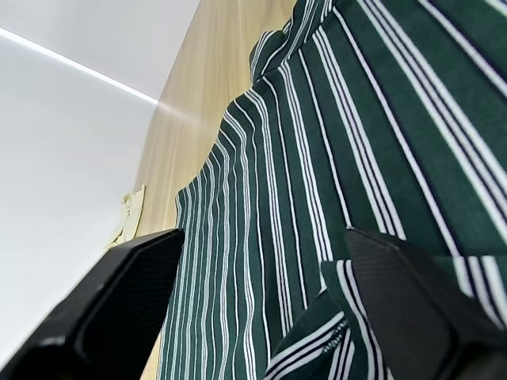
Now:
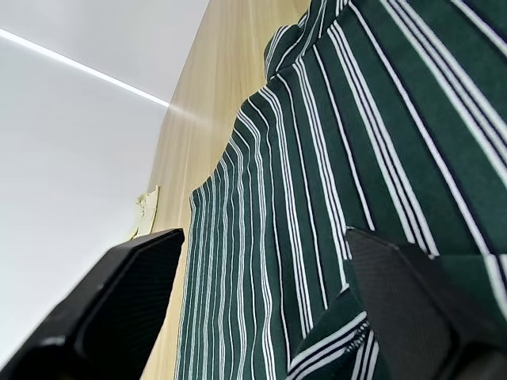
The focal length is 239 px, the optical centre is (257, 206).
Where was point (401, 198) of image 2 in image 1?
[378, 201]
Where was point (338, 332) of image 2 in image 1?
[316, 332]
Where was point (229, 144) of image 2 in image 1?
[215, 145]
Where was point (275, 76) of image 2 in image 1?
[261, 79]
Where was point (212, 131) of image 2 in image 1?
[200, 131]
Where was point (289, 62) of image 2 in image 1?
[275, 66]
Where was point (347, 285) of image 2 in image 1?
[325, 286]
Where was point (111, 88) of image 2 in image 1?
[97, 85]
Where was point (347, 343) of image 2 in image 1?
[324, 343]
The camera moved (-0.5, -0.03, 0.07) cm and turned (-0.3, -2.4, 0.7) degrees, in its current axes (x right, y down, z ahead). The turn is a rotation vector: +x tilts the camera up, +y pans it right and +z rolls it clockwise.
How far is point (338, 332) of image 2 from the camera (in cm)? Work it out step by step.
Same point in image 1: (316, 332)
Lens distortion: small
Corrected for the turn = (316, 332) rotated by (0.3, 2.4, -0.7) degrees = (328, 331)
Shift in x = 328 - 338 = -10 px
Pixels from centre = 328 - 257 = 71 px
Depth = (focal length · move right - pixels from centre · move ahead) / shift = (239 · (-0.5) - 71 · 0.07) / (-10) = (-119.5 - 4.97) / (-10) = -124.47 / (-10) = 12.4 cm
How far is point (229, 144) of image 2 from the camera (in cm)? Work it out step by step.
Same point in image 1: (215, 145)
Lens distortion: small
Corrected for the turn = (215, 145) rotated by (0.3, 2.4, -0.7) degrees = (224, 145)
Shift in x = 224 - 229 = -5 px, too small to triangulate
Depth ≈ 28.7 cm
